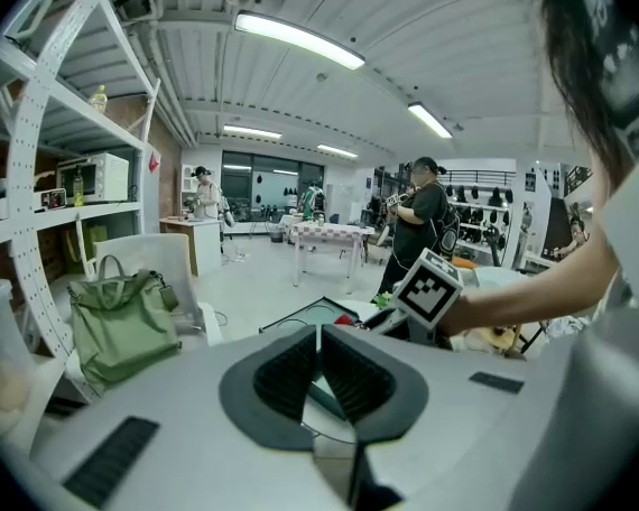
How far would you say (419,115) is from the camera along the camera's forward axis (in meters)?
1.667

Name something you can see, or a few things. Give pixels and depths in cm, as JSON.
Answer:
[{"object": "box", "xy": [305, 318], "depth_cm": 44.2}]

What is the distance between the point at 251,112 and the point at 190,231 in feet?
7.871

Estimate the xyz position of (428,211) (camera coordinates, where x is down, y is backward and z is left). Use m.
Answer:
(-0.267, -0.925, -0.684)

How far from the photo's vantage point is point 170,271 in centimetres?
58.6

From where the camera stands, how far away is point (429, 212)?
36.51 inches

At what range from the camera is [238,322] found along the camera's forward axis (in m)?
1.365

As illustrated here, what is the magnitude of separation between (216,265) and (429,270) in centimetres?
269.2

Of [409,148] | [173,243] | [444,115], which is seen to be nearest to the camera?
[173,243]

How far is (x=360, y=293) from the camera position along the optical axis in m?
2.121

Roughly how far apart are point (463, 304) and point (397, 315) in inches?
3.69

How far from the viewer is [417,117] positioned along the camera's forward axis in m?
2.168

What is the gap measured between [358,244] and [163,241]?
65.80 inches

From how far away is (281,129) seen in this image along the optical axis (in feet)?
10.278

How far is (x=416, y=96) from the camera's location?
1.625m

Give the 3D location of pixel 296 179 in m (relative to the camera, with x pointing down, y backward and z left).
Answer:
(-2.089, -4.343, 0.634)

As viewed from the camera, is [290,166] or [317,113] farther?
[290,166]

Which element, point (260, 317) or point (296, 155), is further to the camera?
point (296, 155)
